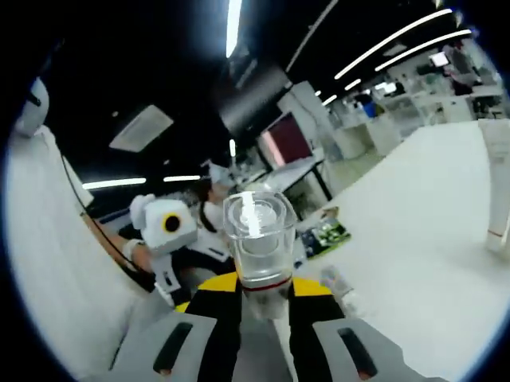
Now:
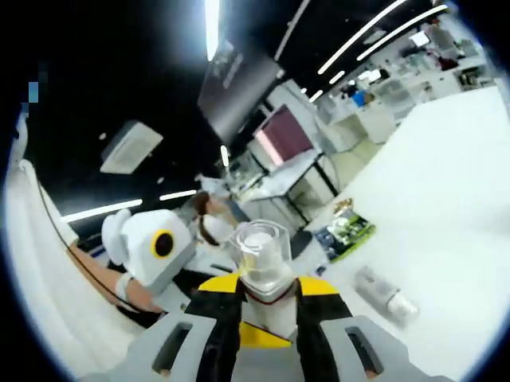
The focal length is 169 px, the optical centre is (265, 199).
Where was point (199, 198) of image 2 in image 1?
[202, 185]
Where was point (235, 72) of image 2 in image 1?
[248, 75]
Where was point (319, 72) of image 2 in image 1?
[335, 77]
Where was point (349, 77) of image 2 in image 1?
[365, 86]
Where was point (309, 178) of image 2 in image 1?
[309, 181]
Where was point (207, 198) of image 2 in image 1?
[209, 187]
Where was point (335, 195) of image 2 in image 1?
[328, 201]
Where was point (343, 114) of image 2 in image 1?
[354, 122]
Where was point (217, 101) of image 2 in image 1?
[230, 99]
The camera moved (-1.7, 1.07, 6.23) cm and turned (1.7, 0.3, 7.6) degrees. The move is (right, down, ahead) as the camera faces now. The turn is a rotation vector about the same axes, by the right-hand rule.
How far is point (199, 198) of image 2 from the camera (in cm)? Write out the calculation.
In image 1: (202, 185)
Lens distortion: small
Corrected for the turn = (202, 185) rotated by (-1.7, -0.3, -7.6) degrees = (200, 199)
Parallax in x = 200 - 199 = 1 px, too small to triangulate
Estimated depth ~ 140.6 cm
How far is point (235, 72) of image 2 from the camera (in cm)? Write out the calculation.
In image 1: (248, 75)
Lens distortion: too large to triangulate
Estimated depth ~ 52.3 cm
